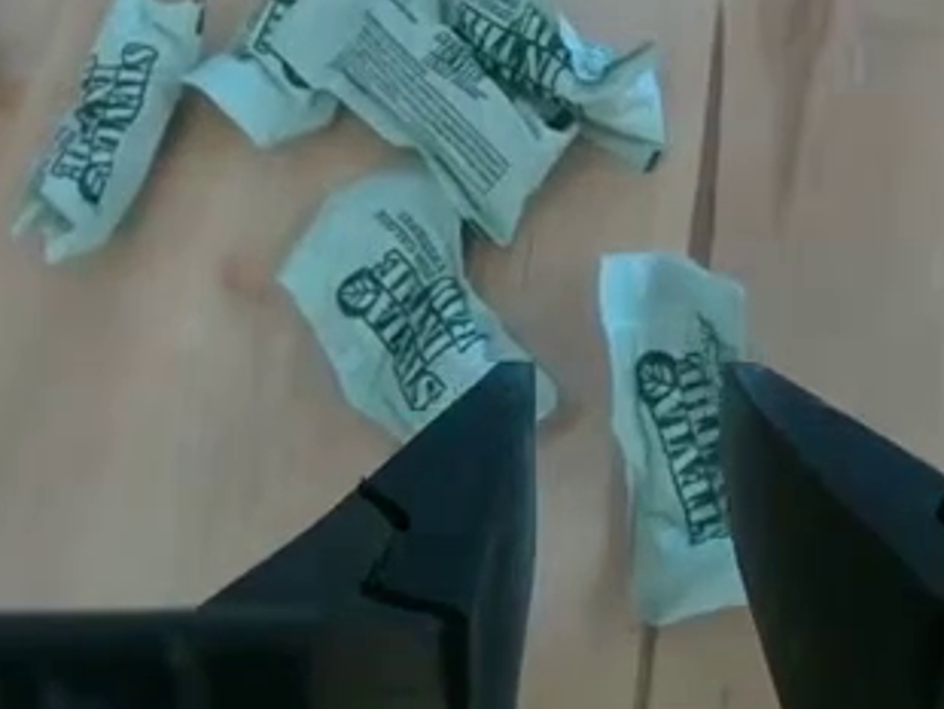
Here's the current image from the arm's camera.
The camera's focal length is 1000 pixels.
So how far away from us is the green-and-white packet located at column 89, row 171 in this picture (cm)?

17.2

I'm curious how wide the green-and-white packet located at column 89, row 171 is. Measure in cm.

1.7

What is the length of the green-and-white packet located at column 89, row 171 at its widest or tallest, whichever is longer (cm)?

5.2

